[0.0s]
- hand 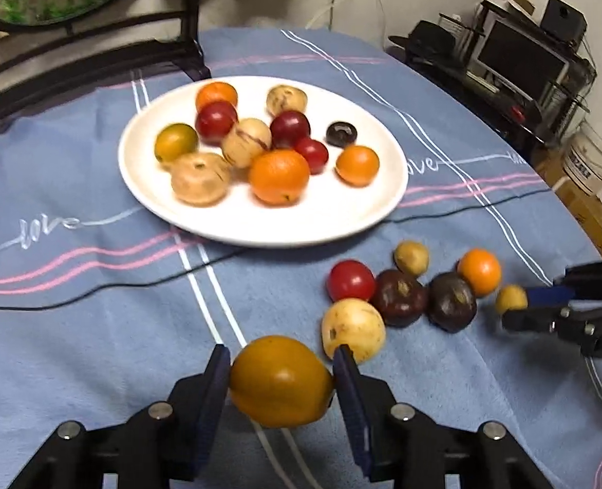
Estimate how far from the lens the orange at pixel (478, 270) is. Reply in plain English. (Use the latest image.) Around 22.0 centimetres.
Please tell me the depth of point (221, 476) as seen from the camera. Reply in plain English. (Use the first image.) Around 12.6 centimetres.
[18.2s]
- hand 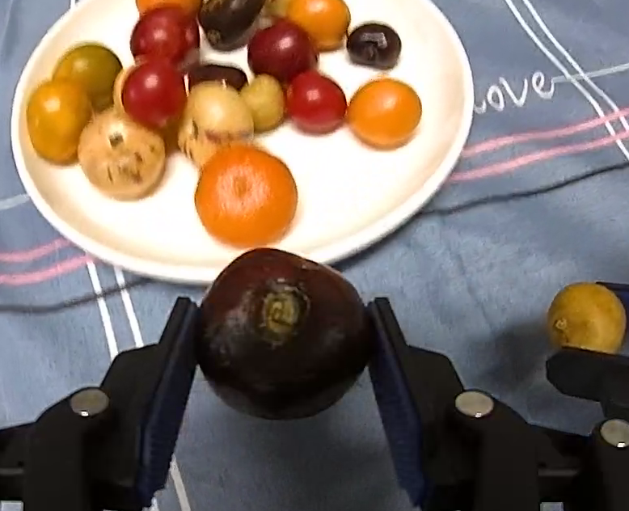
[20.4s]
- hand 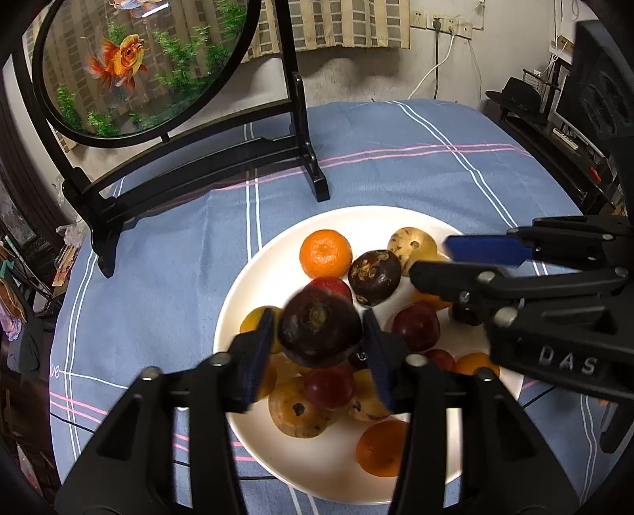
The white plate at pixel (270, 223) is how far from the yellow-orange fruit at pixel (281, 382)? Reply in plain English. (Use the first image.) approx 14.7 centimetres
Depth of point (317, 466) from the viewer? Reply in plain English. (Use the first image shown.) Point (317, 466) sits about 13.9 centimetres away.
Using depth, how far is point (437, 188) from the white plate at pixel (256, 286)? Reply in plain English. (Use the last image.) That's roughly 24.3 centimetres.
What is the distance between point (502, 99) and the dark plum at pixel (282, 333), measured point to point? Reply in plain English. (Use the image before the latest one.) About 23.7 centimetres, straight-line.
